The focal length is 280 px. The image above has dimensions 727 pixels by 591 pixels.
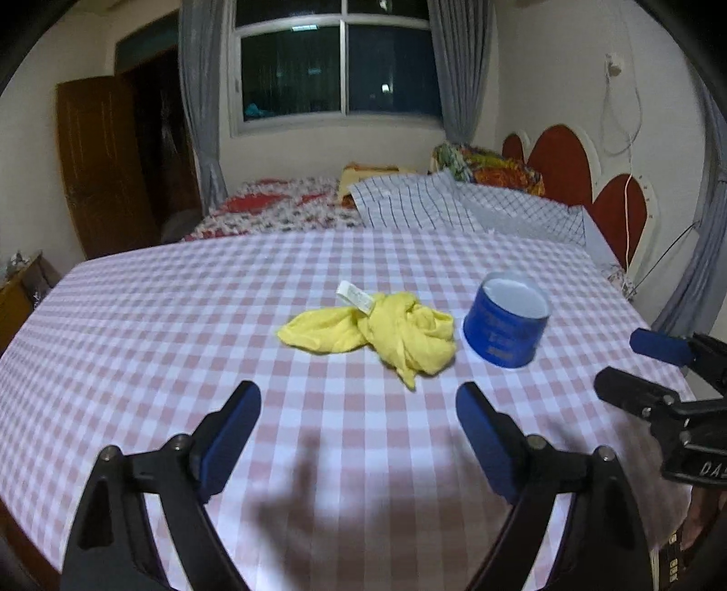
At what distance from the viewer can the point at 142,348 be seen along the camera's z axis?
22.5 centimetres

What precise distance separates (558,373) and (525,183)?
4.977ft

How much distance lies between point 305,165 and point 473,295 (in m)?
2.034

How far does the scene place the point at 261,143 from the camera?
5.878 feet

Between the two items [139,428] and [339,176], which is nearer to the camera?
[139,428]

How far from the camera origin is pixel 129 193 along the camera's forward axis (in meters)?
1.727

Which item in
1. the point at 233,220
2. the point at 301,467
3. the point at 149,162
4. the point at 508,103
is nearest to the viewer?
the point at 301,467

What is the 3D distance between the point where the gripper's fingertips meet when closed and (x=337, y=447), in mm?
65

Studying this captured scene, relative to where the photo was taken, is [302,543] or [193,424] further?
[193,424]

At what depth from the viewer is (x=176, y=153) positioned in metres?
1.912

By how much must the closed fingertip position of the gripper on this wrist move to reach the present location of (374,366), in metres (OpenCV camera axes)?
(0.015, 0.012, 0.087)

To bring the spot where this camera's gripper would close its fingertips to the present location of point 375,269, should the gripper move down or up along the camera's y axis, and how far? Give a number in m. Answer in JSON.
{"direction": "up", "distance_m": 0.082}

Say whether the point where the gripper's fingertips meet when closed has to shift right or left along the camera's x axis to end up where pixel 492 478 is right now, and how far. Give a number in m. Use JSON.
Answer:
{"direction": "right", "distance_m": 0.044}

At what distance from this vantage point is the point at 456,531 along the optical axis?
0.375ft

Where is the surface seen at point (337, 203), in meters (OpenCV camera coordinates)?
(-0.088, -0.507, 1.286)

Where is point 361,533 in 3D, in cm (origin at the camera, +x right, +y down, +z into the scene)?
(0.4, 12.6, 11.8)

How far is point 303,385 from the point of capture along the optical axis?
203mm

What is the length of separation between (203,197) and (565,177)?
248.7 centimetres

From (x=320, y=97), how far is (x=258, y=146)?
0.613 meters

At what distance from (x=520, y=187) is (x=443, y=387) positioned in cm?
154.1

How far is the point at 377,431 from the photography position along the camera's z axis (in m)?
0.173

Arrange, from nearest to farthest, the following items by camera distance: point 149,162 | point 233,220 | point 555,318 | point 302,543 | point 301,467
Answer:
point 302,543
point 301,467
point 555,318
point 233,220
point 149,162

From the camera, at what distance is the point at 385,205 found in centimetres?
103.6

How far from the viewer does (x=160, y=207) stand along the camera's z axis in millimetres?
2210

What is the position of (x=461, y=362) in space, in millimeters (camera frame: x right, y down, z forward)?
(89, 46, 218)

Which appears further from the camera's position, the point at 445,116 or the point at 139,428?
the point at 445,116

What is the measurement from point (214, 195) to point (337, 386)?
7.196ft
